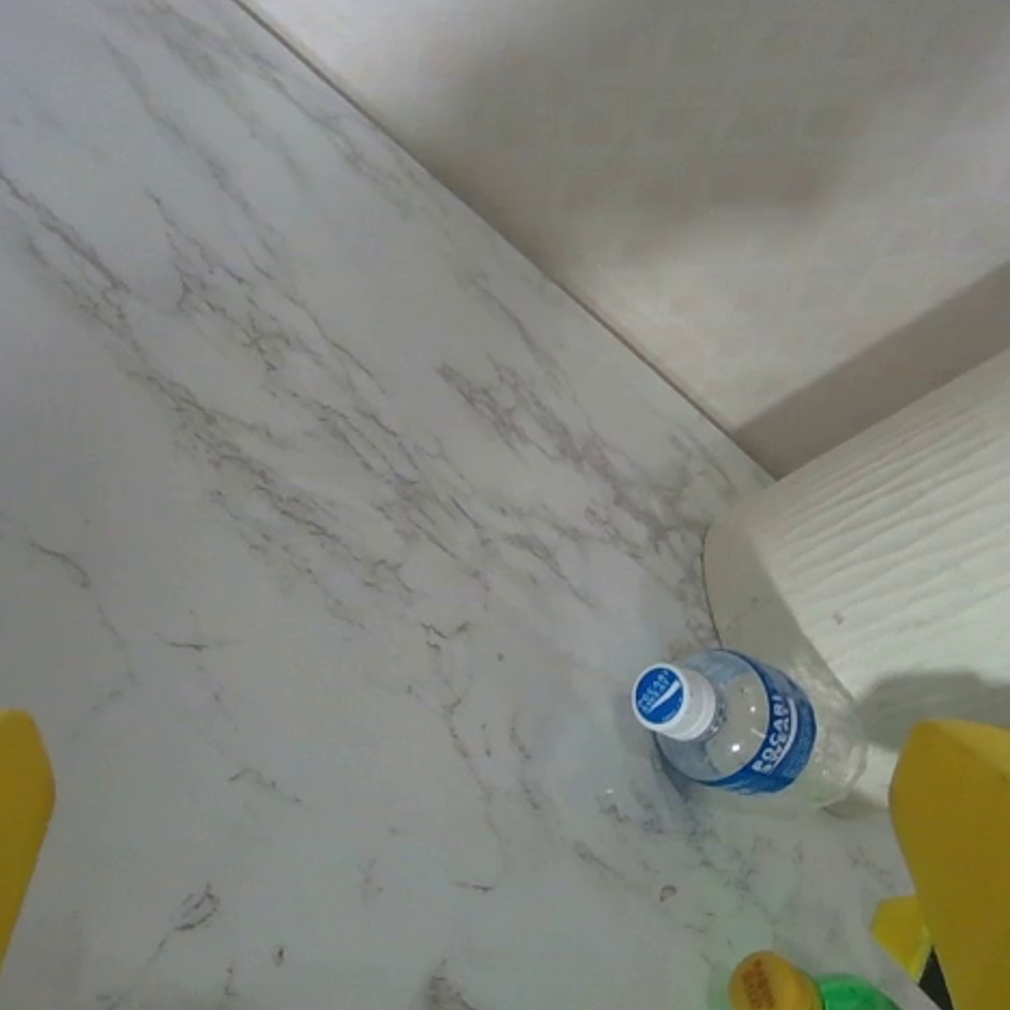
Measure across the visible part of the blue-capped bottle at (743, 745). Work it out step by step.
True span ≈ 6.0 cm
Endpoints: (734, 792), (762, 662)
Span in pixels = √((762 − 734)² + (792 − 662)²) = 133 px
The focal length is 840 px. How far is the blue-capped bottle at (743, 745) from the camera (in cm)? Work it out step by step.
Distance from the camera = focal length × true span / span in pixels = 840 × 6.0 / 133 = 37.9 cm
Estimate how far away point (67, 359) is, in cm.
25.9
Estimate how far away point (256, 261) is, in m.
0.35
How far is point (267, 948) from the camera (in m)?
0.22
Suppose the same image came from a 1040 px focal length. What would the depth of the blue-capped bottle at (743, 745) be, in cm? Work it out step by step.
Distance from the camera = focal length × true span / span in pixels = 1040 × 6.0 / 133 = 46.9 cm
